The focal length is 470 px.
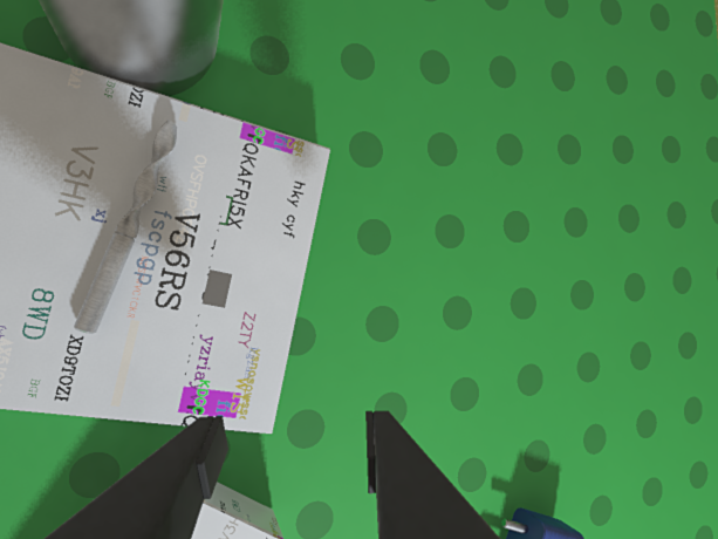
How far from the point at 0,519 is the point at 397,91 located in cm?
25.9

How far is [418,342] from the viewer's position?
9.78 inches

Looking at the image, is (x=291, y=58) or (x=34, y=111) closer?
(x=34, y=111)

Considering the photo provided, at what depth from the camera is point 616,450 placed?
0.295m

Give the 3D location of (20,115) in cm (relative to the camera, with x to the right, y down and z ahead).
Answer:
(-12.4, -5.6, 17.1)

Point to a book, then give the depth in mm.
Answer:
(179, 271), 189 mm

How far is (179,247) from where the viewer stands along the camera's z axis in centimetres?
18.9

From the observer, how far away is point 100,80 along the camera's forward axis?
0.592ft

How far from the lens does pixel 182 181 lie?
0.190 meters

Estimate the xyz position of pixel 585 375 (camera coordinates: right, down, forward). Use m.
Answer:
(0.140, 0.066, 0.288)

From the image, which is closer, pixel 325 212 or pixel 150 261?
pixel 150 261

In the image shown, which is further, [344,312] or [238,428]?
[344,312]

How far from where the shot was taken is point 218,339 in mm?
193

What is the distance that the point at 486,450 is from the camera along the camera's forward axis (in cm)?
26.2

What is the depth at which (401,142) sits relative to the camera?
0.248m

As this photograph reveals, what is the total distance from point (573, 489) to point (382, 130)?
24.1 centimetres

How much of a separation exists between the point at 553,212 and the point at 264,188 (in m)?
0.178

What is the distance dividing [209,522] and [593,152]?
0.959ft
